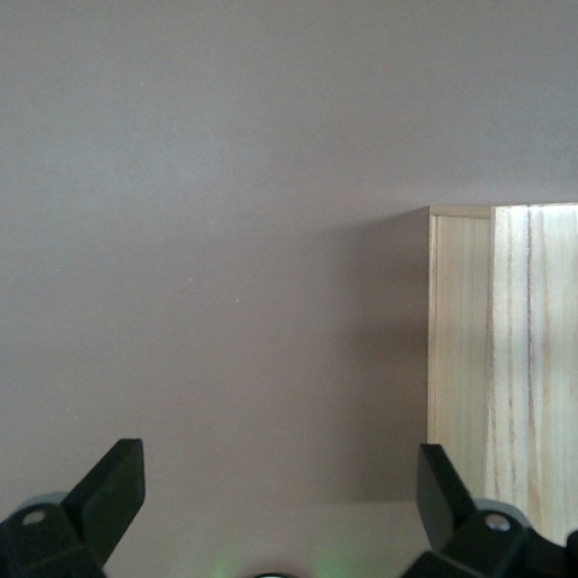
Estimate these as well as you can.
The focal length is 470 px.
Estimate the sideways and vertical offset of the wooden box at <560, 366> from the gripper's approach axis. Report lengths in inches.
Shift 8.9 in to the right and 0.9 in down.
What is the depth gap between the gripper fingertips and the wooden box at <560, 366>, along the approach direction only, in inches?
It's 9.4 in.
